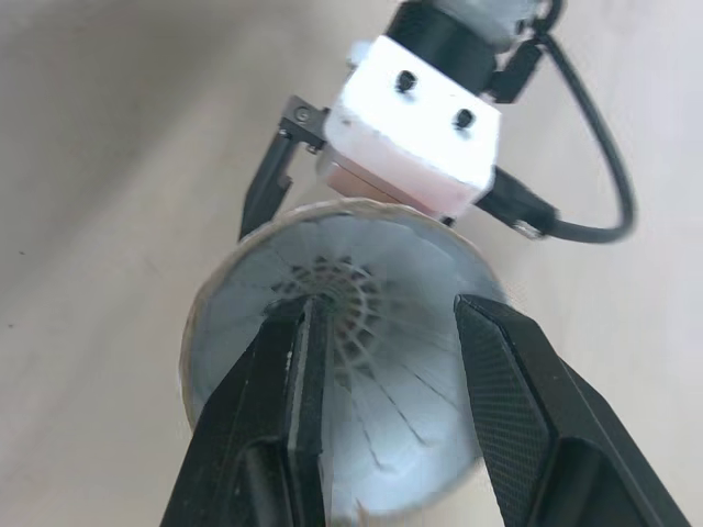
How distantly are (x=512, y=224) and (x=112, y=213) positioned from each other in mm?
175

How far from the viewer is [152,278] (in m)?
0.198

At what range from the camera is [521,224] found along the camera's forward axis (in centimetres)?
15.2

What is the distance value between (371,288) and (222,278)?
42mm

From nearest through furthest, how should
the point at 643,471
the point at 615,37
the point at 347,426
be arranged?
the point at 643,471
the point at 347,426
the point at 615,37

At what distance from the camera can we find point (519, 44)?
0.552ft

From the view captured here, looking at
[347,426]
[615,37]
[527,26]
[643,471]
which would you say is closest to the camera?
[643,471]

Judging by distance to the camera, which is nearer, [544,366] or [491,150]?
[544,366]

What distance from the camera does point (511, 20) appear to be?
0.507 feet

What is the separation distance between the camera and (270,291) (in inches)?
4.14

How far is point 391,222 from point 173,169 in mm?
150

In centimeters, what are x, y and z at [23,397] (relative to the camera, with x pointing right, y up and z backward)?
(-13.2, -5.3, -16.9)

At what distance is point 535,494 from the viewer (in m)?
0.062

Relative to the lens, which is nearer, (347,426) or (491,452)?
(491,452)

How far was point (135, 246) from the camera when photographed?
0.652ft

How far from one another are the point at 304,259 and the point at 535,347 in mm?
58

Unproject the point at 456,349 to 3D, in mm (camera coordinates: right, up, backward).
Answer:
(26, -21, -109)

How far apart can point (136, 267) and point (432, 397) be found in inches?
5.99

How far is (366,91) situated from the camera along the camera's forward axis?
10.8 centimetres

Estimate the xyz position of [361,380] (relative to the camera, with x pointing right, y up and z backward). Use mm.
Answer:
(2, -31, -116)

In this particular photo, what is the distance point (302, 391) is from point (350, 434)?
1.90 inches

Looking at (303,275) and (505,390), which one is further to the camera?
(303,275)

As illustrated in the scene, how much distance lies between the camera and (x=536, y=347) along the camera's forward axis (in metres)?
0.071
